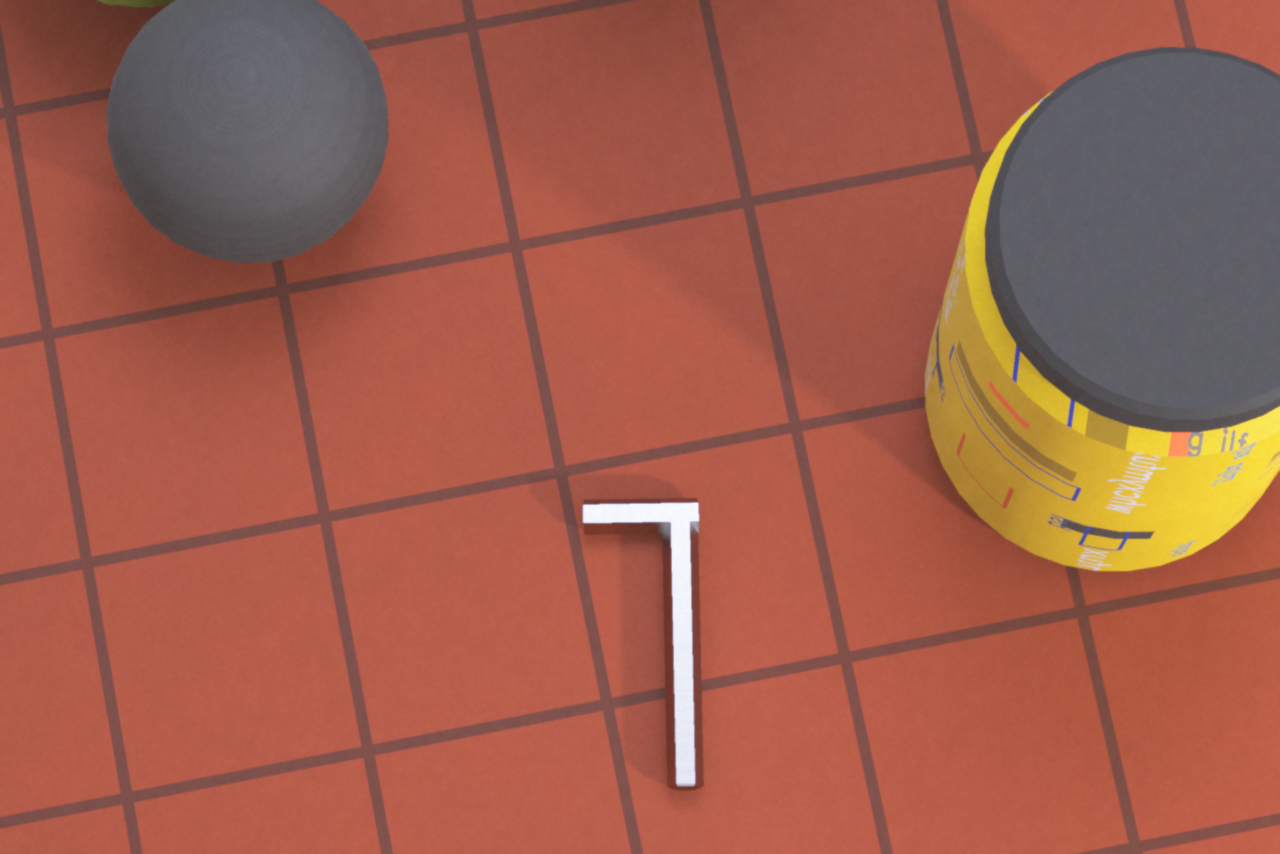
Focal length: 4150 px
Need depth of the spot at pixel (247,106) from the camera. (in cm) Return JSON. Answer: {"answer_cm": 95.2}
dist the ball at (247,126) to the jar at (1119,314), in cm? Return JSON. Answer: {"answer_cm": 21.5}
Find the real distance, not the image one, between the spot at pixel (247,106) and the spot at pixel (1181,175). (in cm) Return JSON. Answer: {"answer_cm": 22.1}
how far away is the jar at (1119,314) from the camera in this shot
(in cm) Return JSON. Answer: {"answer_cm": 86.1}
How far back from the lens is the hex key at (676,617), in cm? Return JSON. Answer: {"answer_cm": 98.3}
